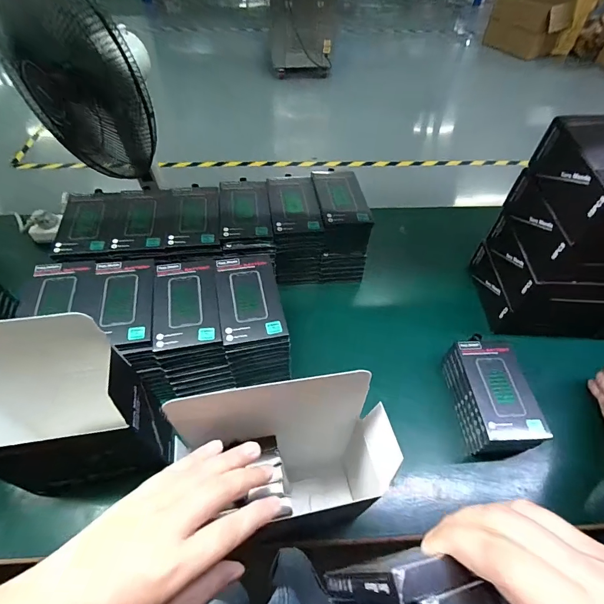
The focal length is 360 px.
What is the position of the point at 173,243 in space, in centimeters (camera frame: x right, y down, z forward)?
(-18.6, -8.5, 51.8)

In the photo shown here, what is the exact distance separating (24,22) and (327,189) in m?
0.654

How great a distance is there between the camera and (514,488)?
443 mm

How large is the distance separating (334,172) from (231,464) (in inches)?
20.19

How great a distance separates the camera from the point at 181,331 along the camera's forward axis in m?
0.425

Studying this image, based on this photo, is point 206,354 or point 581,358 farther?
point 581,358

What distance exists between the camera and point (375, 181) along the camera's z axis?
2.191 metres

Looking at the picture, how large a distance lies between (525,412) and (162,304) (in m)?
0.468

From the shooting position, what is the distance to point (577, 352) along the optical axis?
559 millimetres

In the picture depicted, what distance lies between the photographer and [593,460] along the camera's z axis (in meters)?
0.468

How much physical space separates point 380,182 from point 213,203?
6.034ft

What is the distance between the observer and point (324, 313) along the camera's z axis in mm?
710

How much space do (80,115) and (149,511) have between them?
913 millimetres

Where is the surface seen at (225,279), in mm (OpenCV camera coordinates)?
(-100, -29, 470)

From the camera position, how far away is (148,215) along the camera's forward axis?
54.5 cm

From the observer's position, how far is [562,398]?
52.2cm

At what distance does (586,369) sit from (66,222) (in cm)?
80.6

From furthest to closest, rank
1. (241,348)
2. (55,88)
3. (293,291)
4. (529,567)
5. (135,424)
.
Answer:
(55,88) > (293,291) > (241,348) > (135,424) > (529,567)

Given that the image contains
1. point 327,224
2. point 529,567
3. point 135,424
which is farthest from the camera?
point 327,224

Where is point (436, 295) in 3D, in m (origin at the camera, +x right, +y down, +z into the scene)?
(0.255, -0.012, 0.676)

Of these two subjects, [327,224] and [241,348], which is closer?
[241,348]

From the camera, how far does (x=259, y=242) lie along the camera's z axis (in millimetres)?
520

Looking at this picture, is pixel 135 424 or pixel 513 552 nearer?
pixel 513 552
